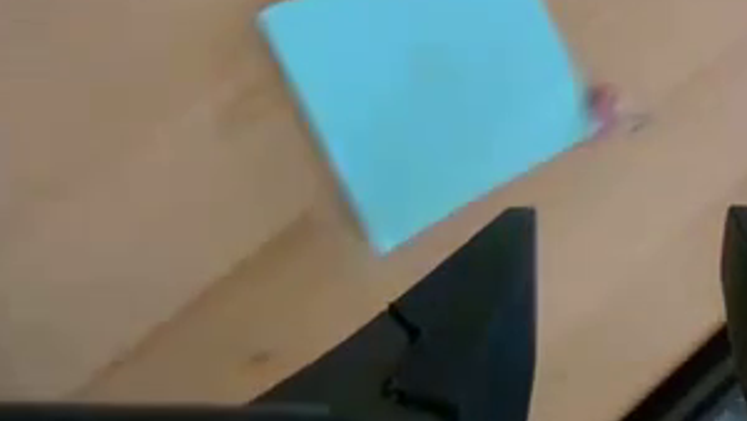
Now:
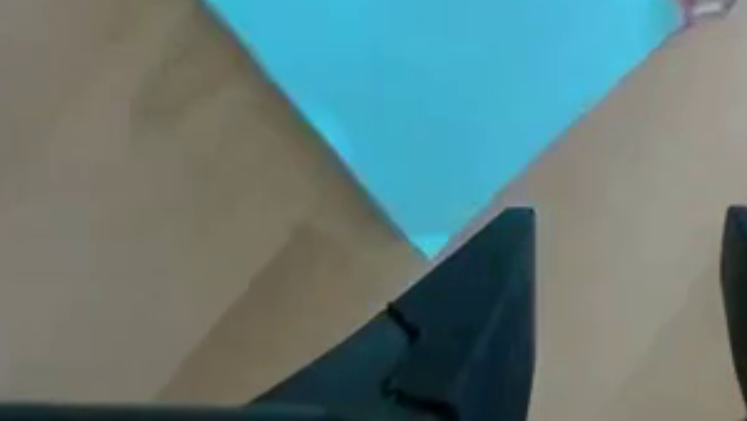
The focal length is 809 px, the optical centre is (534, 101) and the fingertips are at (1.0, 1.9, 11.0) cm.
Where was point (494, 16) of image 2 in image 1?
[461, 103]
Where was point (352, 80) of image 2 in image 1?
[358, 128]
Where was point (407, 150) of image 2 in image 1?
[385, 179]
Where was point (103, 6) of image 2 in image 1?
[213, 54]
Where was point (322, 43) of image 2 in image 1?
[344, 101]
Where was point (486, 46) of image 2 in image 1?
[453, 121]
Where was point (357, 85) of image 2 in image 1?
[361, 132]
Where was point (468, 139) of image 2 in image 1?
[429, 179]
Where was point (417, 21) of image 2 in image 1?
[411, 97]
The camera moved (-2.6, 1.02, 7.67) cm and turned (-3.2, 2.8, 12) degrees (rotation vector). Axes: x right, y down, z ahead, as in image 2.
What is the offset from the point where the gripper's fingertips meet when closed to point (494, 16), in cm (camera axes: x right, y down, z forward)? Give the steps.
Match in image 1: (461, 103)
Lens distortion: small
Without the rotation = (461, 103) rotated by (3.2, -2.8, -12) degrees = (418, 77)
Disparity in x = 418 − 494 = -76 px
Pixels from centre = 418 − 534 = -116 px
Depth = (focal length × move right − pixels from centre × move ahead) / disparity = (809 × (-2.6) − (-116) × 7.67) / (-76) = (-2103.4 − (-889.72)) / (-76) = -1213.68 / (-76) = 16.0 cm
Right of the camera = (x − centre x) × depth / focal length = (494 − 534) × 16.0 / 809 = -0.8 cm
Down from the camera = (y − centre y) × depth / focal length = (16 − 101) × 16.0 / 809 = -1.7 cm
Offset = (right, down, depth) − fingertips = (-0.8, -1.7, 16.0) − (1.0, 1.9, 11.0) = (-1.8, -3.6, 5.0) cm
If I closed now, would that point be between the fingertips? no
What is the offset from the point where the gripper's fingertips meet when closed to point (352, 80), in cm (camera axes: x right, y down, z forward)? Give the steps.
Match in image 1: (358, 128)
Lens distortion: small
Without the rotation = (358, 128) rotated by (3.2, -2.8, -12) degrees = (322, 124)
Disparity in y = 124 − 80 = 44 px
Pixels from centre = 124 − 101 = 23 px
Depth = (focal length × move down − pixels from centre × move ahead) / disparity = (809 × 1.02 − 23 × 7.67) / 44 = (825.18 − 176.41) / 44 = 648.77 / 44 = 14.7 cm
Right of the camera = (x − centre x) × depth / focal length = (352 − 534) × 14.7 / 809 = -3.3 cm
Down from the camera = (y − centre y) × depth / focal length = (80 − 101) × 14.7 / 809 = -0.4 cm
Offset = (right, down, depth) − fingertips = (-3.3, -0.4, 14.7) − (1.0, 1.9, 11.0) = (-4.3, -2.3, 3.7) cm
If I closed now, would that point be between the fingertips? no
